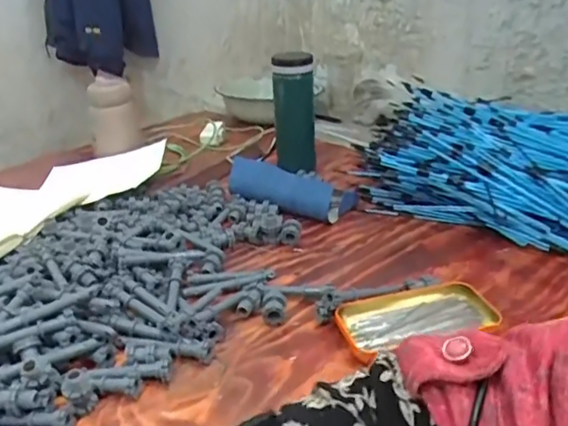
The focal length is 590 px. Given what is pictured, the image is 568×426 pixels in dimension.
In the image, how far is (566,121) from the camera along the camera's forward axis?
985 millimetres

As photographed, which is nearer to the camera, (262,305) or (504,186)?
(262,305)

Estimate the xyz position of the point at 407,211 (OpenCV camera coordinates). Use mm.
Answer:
(170, -2, 812)

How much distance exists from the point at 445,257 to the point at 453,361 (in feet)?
1.588

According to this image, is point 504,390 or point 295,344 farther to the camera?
point 295,344

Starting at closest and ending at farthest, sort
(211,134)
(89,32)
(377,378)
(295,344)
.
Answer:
(377,378), (295,344), (211,134), (89,32)

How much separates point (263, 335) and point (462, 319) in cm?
19.9

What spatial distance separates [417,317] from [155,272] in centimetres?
28.1

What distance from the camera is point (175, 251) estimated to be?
0.666 meters

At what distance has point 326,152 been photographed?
113.6cm

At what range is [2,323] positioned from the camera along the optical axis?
538 mm

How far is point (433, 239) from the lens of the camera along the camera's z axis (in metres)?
0.758

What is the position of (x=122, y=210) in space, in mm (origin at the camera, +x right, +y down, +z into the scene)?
(-221, -4, 810)

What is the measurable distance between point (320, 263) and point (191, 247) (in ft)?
0.509

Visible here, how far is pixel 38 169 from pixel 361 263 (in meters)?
0.728

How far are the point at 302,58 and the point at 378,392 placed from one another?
75.2 cm

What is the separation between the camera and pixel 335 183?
91.2 cm

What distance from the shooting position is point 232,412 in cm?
48.2

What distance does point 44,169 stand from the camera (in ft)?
3.708

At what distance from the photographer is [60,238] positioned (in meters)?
0.737

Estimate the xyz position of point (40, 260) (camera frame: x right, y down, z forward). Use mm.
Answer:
(-271, 53, 657)

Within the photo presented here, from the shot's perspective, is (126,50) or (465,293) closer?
(465,293)

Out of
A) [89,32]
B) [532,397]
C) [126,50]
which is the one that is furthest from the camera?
[126,50]
